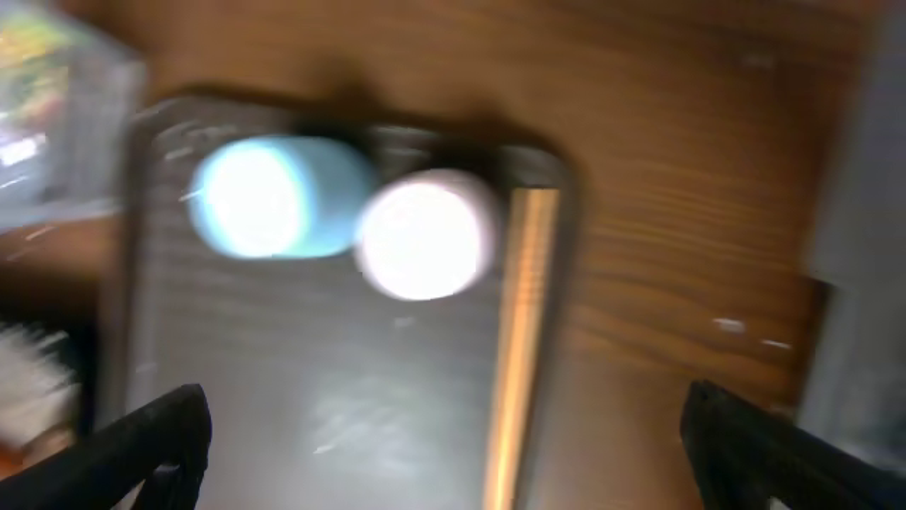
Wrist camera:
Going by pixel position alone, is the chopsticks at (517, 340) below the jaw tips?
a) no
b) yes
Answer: a)
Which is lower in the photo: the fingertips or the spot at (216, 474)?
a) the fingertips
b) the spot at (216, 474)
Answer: b)
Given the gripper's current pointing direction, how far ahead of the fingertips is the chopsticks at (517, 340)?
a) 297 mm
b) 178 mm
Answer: b)
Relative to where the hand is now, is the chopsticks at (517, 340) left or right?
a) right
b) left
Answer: a)
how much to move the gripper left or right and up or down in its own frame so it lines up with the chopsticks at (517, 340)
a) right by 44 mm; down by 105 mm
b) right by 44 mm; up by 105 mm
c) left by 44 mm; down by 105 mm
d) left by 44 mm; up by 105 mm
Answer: a)
